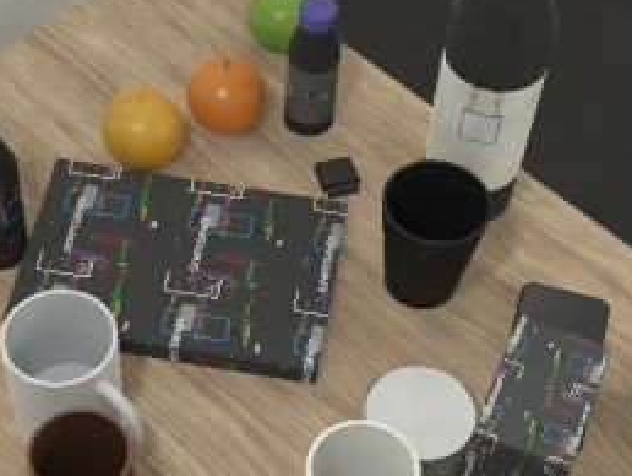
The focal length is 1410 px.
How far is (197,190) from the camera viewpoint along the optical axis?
1.122 meters

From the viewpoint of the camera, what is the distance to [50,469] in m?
0.910

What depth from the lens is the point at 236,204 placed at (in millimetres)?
1115

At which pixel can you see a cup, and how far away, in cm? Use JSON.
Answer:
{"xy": [432, 214], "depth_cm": 108.9}

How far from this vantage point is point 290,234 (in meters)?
1.100

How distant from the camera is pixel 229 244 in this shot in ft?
3.577

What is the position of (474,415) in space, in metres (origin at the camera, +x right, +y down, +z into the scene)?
(0.111, 0.125, 0.988)

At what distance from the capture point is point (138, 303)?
41.34 inches

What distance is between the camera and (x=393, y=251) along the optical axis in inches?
40.96

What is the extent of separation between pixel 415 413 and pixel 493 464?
0.481 feet

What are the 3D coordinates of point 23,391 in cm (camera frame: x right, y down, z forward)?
(-19.6, 10.2, 93.0)

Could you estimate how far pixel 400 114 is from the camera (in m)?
1.213
